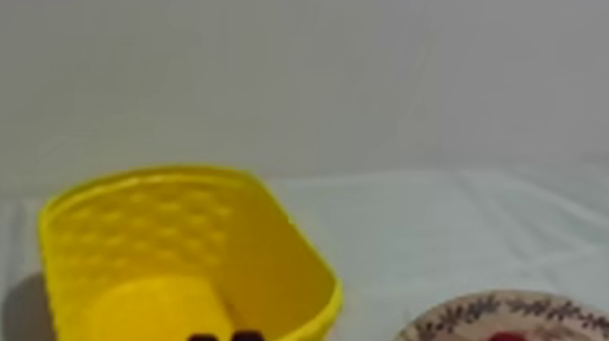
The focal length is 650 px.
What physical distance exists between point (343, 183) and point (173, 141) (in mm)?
208

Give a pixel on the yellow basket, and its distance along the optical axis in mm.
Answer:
[182, 279], 592 mm

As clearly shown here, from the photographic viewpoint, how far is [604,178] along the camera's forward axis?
883 mm

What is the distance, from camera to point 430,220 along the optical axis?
2.418 feet

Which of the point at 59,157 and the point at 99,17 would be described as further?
the point at 59,157

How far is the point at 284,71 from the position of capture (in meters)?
0.72

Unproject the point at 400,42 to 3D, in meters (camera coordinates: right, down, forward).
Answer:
(0.114, -0.150, 0.750)

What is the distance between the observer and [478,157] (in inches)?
33.87

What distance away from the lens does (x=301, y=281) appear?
1.572ft

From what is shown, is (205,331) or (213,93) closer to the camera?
(205,331)

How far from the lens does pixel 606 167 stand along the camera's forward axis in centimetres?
91.7

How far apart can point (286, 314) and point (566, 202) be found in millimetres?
485

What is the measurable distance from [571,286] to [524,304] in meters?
0.09

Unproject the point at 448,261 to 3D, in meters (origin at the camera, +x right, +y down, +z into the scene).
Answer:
(0.154, 0.094, 0.675)

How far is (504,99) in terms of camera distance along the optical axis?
0.83m

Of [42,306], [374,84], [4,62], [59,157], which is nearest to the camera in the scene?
[42,306]

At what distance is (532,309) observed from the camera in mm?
599

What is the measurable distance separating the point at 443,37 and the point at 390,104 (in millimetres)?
106
